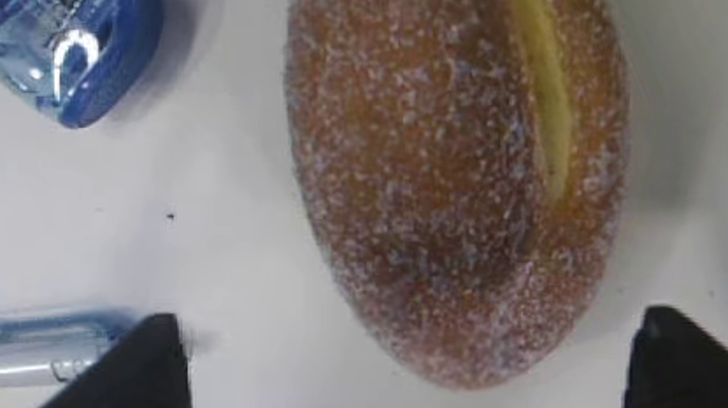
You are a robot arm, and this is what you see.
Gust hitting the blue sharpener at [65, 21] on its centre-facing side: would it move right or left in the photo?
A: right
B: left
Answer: B
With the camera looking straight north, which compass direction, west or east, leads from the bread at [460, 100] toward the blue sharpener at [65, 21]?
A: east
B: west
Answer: B
